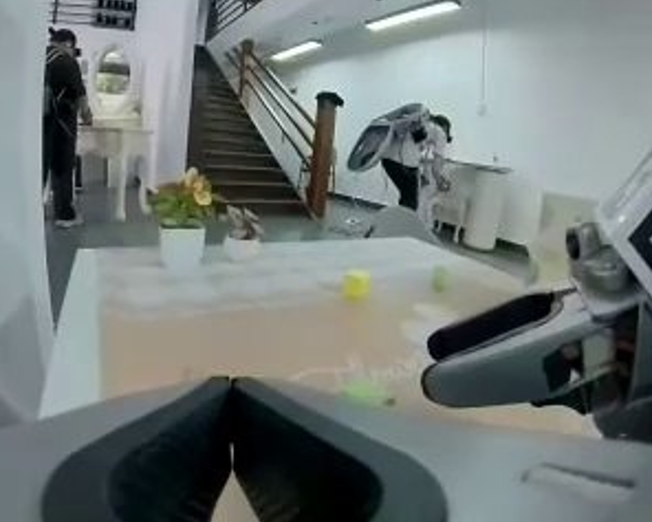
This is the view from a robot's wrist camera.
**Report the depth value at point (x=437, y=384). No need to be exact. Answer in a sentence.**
From where the picture was taken, point (x=437, y=384) is about 20 cm away.

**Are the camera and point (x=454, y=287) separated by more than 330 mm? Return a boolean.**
true

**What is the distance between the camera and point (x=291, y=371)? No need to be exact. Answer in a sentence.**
The z-distance from the camera to point (x=291, y=371) is 30 cm.

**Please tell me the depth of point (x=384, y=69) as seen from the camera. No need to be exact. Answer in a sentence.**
The camera sees point (x=384, y=69) at a depth of 385 cm.

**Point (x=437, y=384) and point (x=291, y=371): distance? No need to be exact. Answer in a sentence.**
Going straight from point (x=437, y=384) to point (x=291, y=371) covers 14 cm.

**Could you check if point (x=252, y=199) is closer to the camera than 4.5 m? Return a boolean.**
true

